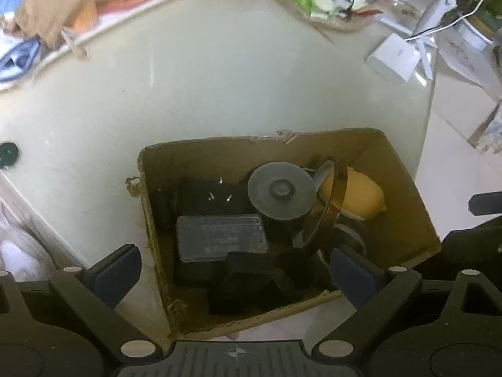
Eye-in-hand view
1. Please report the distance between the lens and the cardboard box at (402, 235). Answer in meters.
0.287 m
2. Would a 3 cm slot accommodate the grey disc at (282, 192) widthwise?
no
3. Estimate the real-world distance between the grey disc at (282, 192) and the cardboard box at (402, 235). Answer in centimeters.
12.8 cm
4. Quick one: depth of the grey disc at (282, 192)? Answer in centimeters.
27.7 cm
